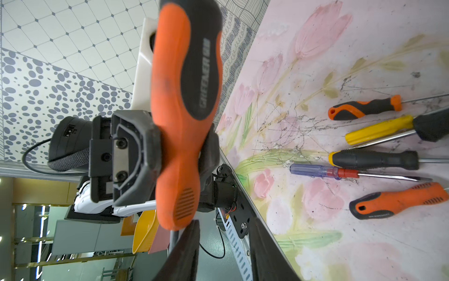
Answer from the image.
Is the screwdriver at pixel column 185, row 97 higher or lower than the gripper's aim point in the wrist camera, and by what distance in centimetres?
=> up by 7.3 cm
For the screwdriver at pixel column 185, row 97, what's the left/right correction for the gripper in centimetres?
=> left by 1.6 cm
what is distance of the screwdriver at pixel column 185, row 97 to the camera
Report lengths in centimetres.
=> ~6.5 cm
